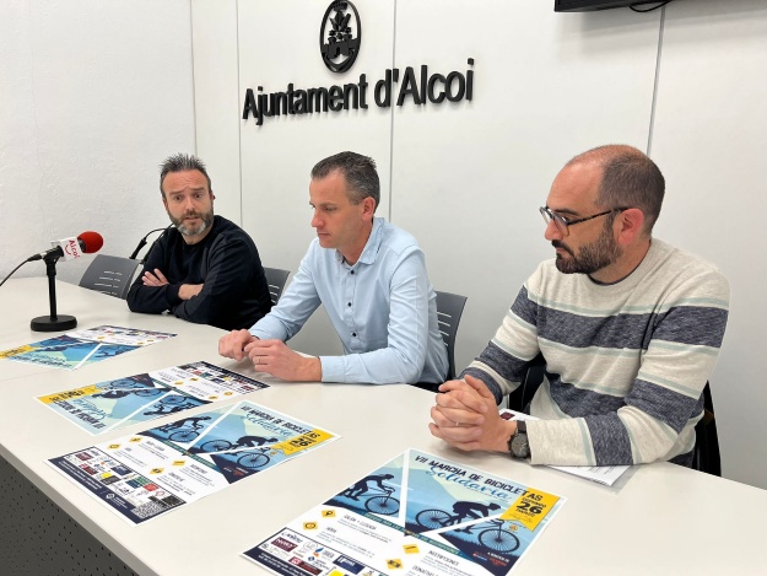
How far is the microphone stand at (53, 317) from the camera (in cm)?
223.8
